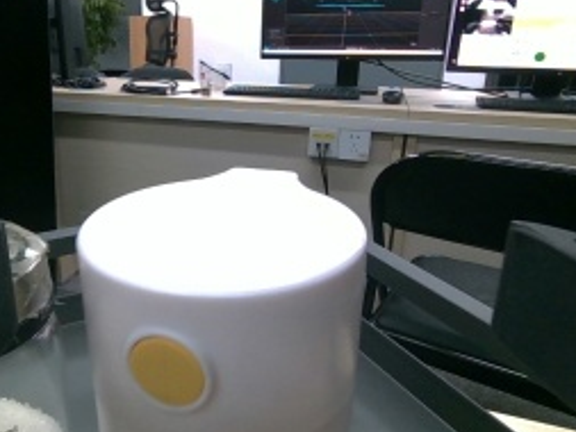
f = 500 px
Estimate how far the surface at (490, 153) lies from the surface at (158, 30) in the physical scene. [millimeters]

Estimated: 2096 millimeters.

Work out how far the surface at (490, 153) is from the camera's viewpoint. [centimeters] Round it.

It's 145 centimeters away.

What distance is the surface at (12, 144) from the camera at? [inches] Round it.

It's roughly 53 inches from the lens.

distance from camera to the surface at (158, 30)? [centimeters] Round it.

281 centimeters.

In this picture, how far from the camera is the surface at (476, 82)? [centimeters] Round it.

Looks like 185 centimeters.

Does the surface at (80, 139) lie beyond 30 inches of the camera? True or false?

true

